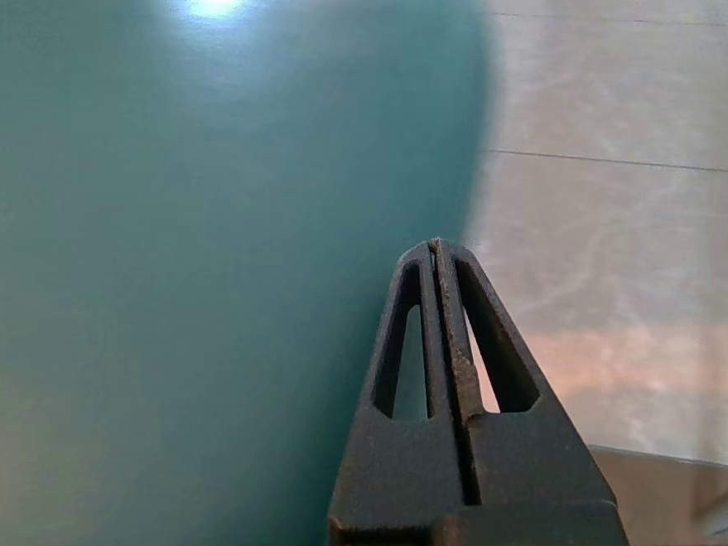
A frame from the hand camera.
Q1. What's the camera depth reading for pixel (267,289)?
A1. 0.174 m.

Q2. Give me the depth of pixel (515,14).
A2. 1.445 m.

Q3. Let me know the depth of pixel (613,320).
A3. 0.820 m.

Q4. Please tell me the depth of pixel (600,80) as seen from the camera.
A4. 1.222 m.

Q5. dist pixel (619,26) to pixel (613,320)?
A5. 0.954 m.

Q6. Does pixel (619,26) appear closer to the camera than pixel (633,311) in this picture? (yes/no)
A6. No.

